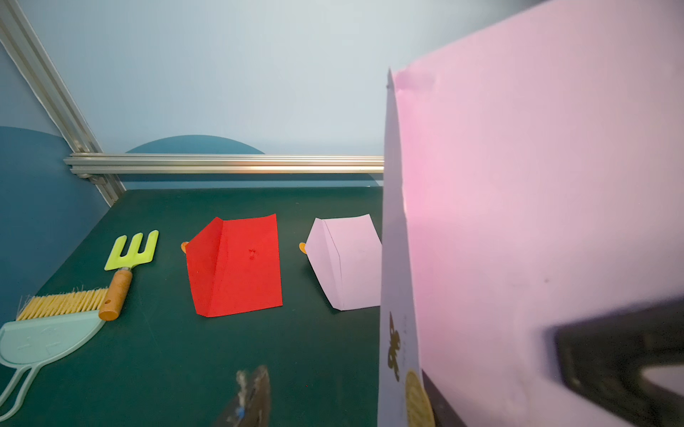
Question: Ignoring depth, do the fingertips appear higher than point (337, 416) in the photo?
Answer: yes

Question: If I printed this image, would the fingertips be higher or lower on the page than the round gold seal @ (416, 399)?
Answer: higher

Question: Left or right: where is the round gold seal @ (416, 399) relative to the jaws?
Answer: right

